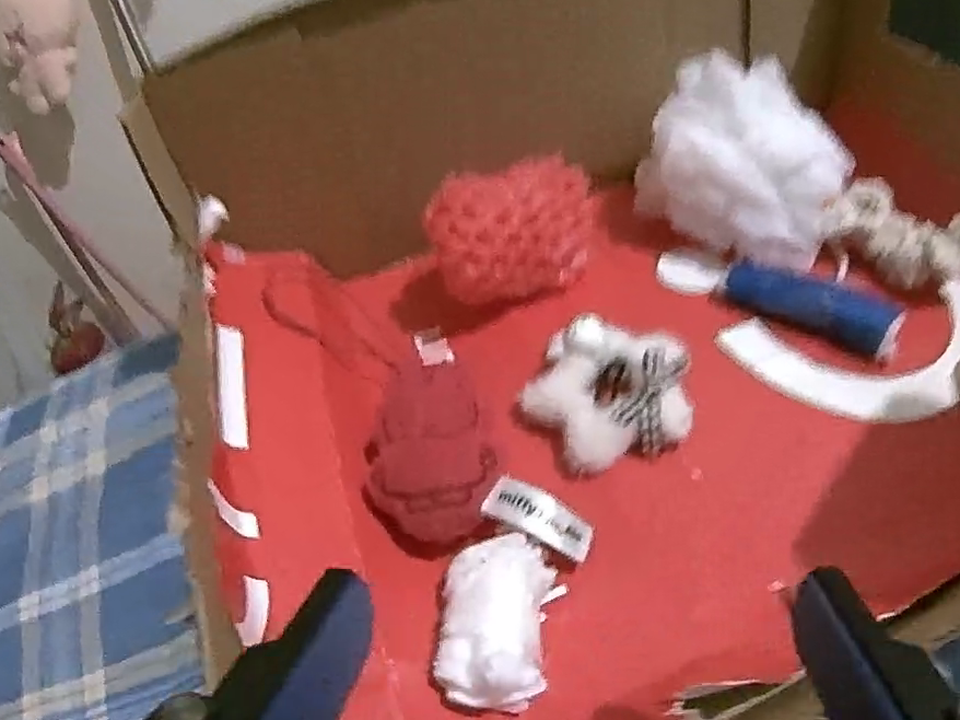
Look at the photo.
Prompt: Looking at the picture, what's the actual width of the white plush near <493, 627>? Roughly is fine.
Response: The white plush near <493, 627> is approximately 29 millimetres in width.

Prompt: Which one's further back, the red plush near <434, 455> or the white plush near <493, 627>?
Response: Of the red plush near <434, 455> and the white plush near <493, 627>, the one sitting further away is the red plush.

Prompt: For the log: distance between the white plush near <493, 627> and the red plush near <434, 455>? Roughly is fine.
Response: A string stretched from the white plush near <493, 627> to the red plush near <434, 455> would measure 57 millimetres.

